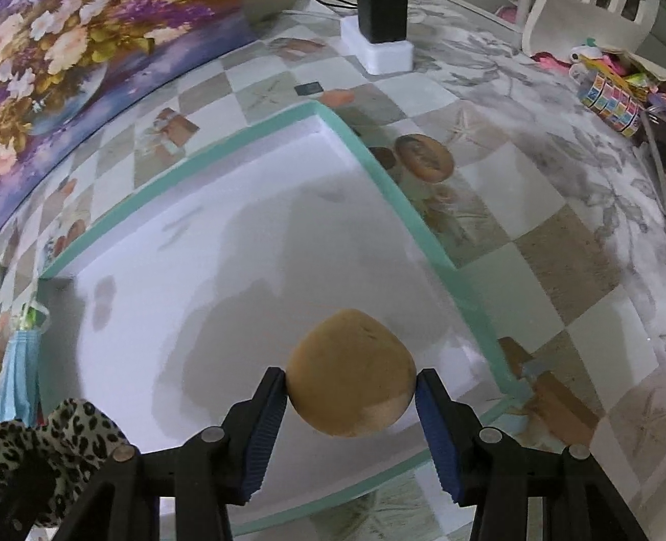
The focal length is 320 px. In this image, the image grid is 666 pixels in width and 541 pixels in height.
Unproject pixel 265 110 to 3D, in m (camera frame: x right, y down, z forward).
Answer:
(-0.064, -0.150, 0.262)

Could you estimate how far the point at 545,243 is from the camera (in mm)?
176

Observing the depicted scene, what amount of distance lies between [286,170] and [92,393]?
0.746 feet

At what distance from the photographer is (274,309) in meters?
0.18

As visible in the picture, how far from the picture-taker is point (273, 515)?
12.0 centimetres

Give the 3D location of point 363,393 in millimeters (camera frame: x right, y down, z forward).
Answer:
(11, 45, 108)

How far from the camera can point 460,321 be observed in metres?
0.15

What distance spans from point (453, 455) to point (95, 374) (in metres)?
0.24

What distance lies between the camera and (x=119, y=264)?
0.702 ft

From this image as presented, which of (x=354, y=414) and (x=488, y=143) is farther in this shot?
(x=488, y=143)

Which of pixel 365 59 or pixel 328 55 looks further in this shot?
pixel 328 55

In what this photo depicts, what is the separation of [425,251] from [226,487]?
0.14 meters

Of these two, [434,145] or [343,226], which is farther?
[434,145]

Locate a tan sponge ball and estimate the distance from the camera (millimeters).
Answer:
(349,379), 110 millimeters

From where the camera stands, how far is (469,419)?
0.270 ft

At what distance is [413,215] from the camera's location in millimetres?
164

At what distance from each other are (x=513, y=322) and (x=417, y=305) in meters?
0.06

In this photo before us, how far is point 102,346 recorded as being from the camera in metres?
0.19
